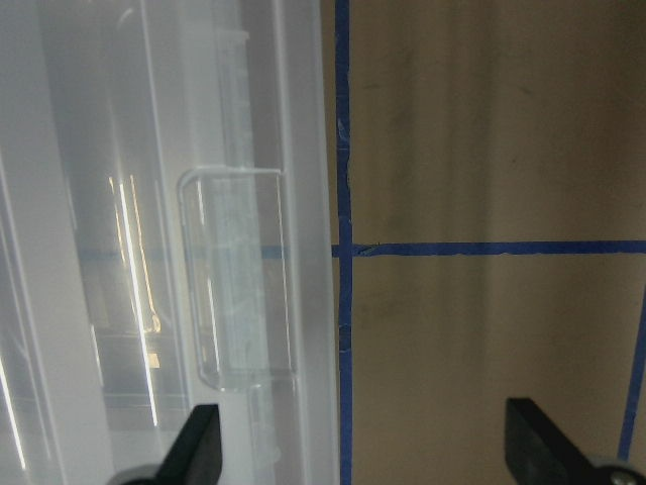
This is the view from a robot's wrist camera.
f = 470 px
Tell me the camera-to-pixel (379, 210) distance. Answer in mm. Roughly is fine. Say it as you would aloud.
Three hundred fifty-five millimetres
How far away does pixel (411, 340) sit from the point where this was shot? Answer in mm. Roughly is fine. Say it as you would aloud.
Three hundred eighty-one millimetres
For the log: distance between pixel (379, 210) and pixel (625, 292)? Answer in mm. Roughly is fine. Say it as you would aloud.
Two hundred five millimetres
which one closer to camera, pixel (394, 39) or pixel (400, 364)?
Pixel (394, 39)
